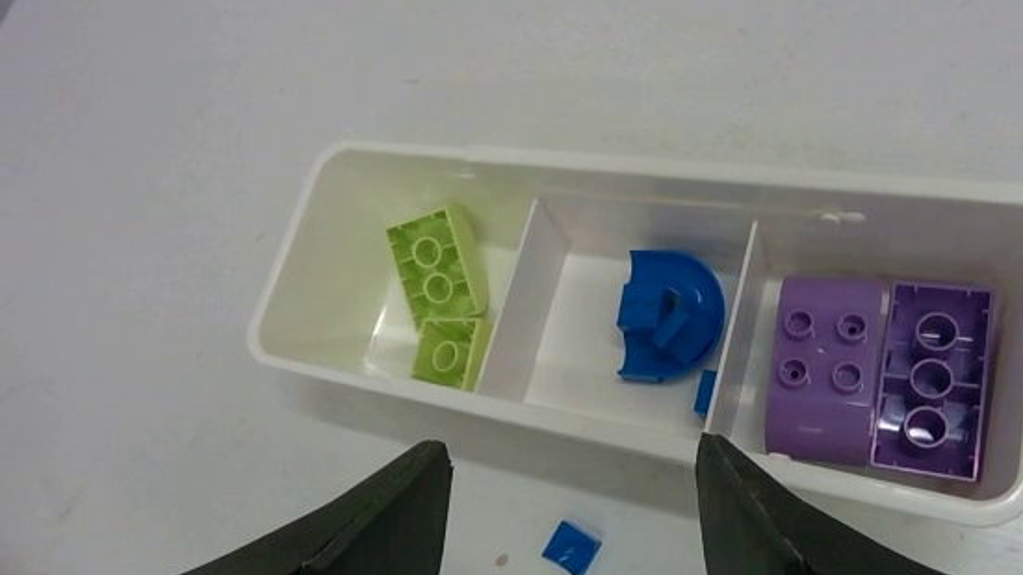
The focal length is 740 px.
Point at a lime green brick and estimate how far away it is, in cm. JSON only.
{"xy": [435, 251], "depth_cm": 32.2}
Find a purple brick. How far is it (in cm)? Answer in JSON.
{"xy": [823, 386], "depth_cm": 22.6}
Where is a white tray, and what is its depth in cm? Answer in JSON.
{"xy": [559, 219], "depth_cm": 29.9}
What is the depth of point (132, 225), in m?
0.425
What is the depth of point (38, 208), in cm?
46.0
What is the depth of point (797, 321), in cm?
23.5
